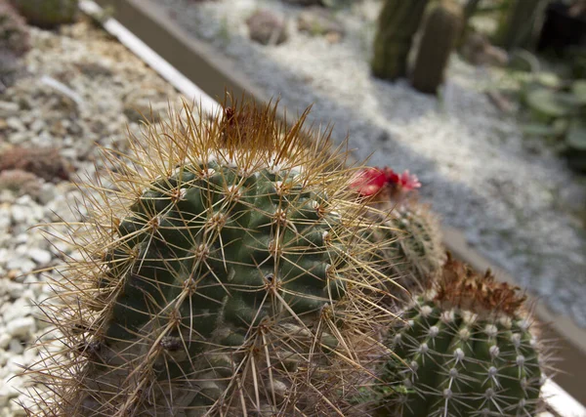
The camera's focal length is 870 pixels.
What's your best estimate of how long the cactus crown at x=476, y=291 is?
67 mm.
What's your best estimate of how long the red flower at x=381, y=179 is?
58 mm.
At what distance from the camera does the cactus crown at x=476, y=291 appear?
656 mm.
